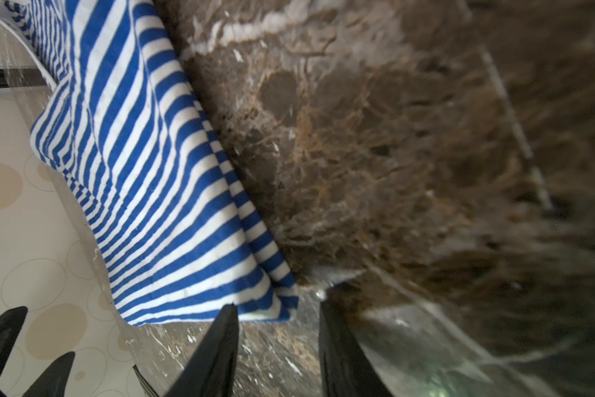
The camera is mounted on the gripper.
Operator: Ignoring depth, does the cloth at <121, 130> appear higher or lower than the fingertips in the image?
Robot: In the image, the cloth at <121, 130> appears higher than the fingertips.
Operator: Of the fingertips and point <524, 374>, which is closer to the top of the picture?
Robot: The fingertips are nearer the top of the picture than point <524, 374>.
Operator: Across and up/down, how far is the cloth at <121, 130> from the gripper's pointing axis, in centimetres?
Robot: Shift 8.6 cm left and 4.9 cm up.
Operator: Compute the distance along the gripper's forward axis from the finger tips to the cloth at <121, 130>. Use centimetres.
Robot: That'd be 6.5 cm.
